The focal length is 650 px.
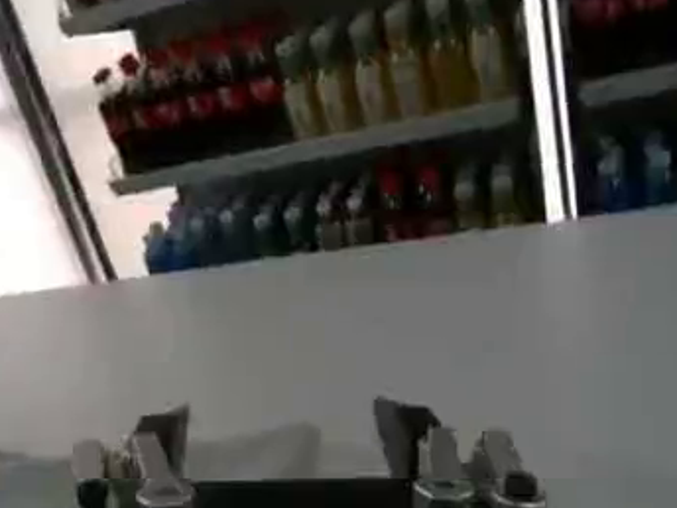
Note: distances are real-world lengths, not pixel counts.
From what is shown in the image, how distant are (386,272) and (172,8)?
1.339m

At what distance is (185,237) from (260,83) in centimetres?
40.0

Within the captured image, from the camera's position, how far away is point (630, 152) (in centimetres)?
128.8

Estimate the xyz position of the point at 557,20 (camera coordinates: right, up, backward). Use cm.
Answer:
(33.1, 35.4, -105.0)

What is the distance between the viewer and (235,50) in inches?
52.06

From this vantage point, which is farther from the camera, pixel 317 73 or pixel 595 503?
pixel 317 73

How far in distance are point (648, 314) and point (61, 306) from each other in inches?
19.83

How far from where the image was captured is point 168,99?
136.7 cm

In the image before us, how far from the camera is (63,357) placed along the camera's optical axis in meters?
0.510

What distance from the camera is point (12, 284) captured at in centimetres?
256.1

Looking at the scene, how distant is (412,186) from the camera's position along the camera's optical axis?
1340mm

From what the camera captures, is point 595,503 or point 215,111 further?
point 215,111

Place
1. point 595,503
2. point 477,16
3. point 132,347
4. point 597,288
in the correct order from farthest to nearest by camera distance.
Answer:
1. point 477,16
2. point 132,347
3. point 597,288
4. point 595,503

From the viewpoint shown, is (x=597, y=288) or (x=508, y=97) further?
(x=508, y=97)

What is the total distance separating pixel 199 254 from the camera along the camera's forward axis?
147.6cm

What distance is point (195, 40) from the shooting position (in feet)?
4.759

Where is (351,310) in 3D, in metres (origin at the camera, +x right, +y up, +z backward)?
(0.008, -0.040, -0.468)

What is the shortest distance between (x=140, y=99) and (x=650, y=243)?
3.833ft

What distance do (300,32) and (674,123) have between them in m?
0.731

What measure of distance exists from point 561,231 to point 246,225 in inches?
39.73

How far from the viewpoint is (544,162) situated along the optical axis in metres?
1.148

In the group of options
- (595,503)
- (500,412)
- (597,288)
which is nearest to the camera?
(595,503)

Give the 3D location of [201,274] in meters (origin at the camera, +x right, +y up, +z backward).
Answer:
(-0.130, -0.020, -0.607)
